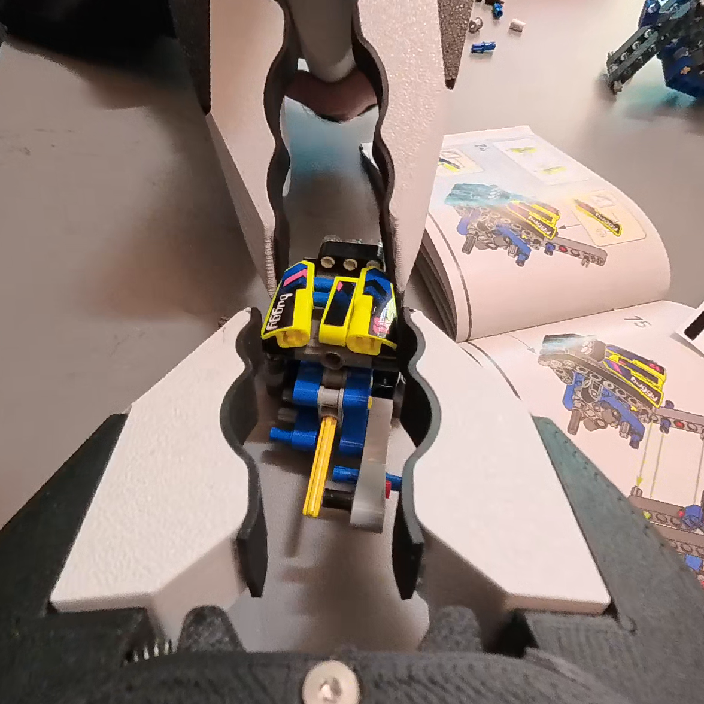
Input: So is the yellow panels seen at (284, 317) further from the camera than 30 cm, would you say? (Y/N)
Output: N
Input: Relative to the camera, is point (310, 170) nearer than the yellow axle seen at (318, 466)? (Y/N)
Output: N
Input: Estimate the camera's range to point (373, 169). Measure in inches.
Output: About 10.0 in
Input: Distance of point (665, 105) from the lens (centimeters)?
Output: About 31.8 cm
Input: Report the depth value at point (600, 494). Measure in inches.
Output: About 3.1 in
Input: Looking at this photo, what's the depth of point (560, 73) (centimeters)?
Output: About 32.8 cm
